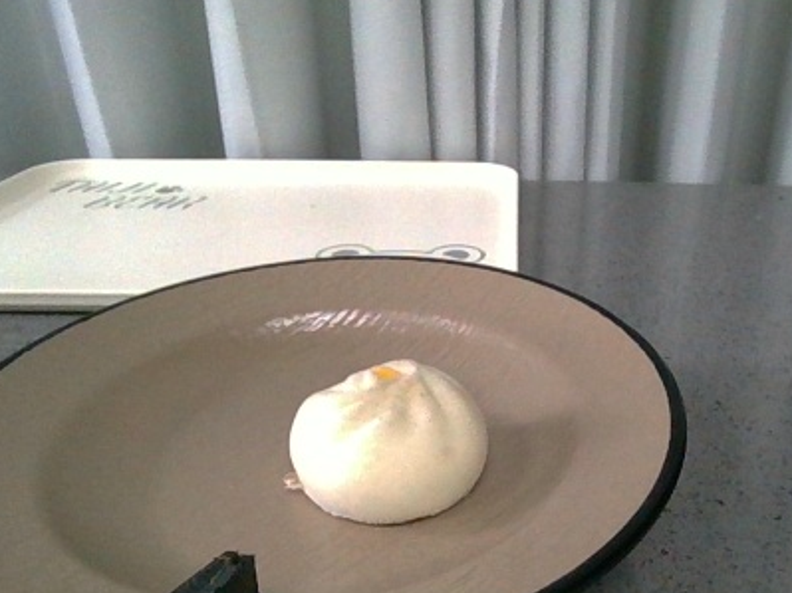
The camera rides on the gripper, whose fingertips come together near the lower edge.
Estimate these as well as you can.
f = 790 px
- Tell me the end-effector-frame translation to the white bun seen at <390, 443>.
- left 3.9 cm, down 5.4 cm, forward 11.4 cm
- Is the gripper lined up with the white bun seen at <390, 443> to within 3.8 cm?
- nope
